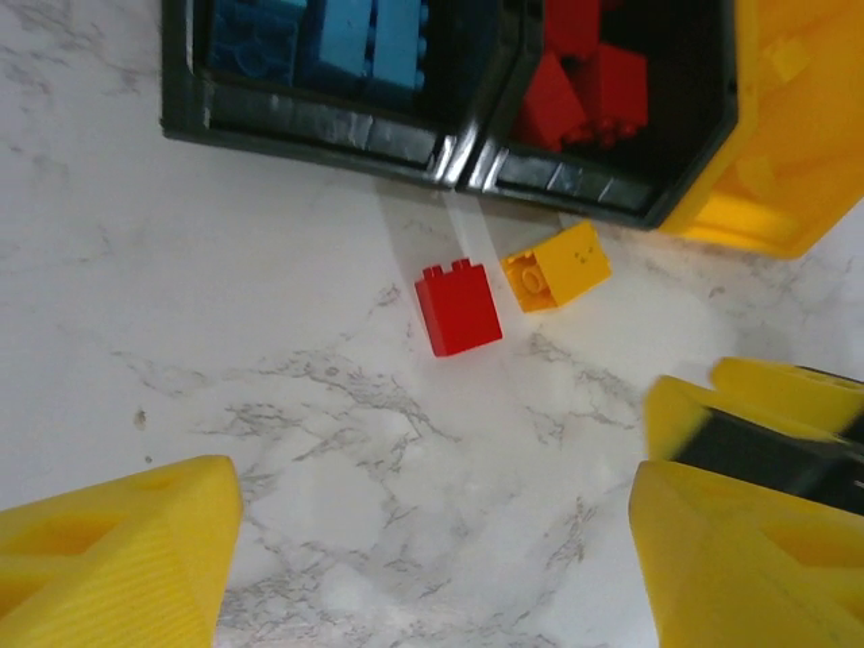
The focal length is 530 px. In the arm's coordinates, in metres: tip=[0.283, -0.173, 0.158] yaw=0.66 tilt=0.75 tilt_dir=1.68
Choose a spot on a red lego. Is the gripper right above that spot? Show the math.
Red lego: pixel (456, 304)
Where the gripper would land: (289, 420)
Gap right in the picture ≈ 0.073 m
Gap up in the picture ≈ 0.053 m
Picture right, in the arm's axes = (cos(yaw), sin(yaw)) = (cos(0.66), sin(0.66)) = (0.790, 0.613)
Picture up, in the arm's axes = (-sin(yaw), cos(yaw)) = (-0.613, 0.790)
Move = gap right · picture right + gap up · picture up = 0.073 · (0.790, 0.613) + 0.053 · (-0.613, 0.790) = (0.025, 0.087) m
New position = tip + move = (0.283, -0.173) + (0.025, 0.087) = (0.308, -0.086) m
Length of the move = √(0.025² + 0.087²) = 0.091 m
Lined up (within 0.02 m)? 0.091 ≥ 0.02, so no
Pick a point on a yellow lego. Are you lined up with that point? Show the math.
Yellow lego: pixel (547, 276)
Where the gripper would land: (289, 420)
Gap right in the picture ≈ 0.112 m
Gap up in the picture ≈ 0.068 m
Picture right, in the arm's axes = (cos(yaw), sin(yaw)) = (cos(0.66), sin(0.66)) = (0.790, 0.613)
Picture up, in the arm's axes = (-sin(yaw), cos(yaw)) = (-0.613, 0.790)
Move = gap right · picture right + gap up · picture up = 0.112 · (0.790, 0.613) + 0.068 · (-0.613, 0.790) = (0.047, 0.122) m
New position = tip + move = (0.283, -0.173) + (0.047, 0.122) = (0.330, -0.051) m
Length of the move = √(0.047² + 0.122²) = 0.131 m
Lined up (within 0.02 m)? 0.131 ≥ 0.02, so no
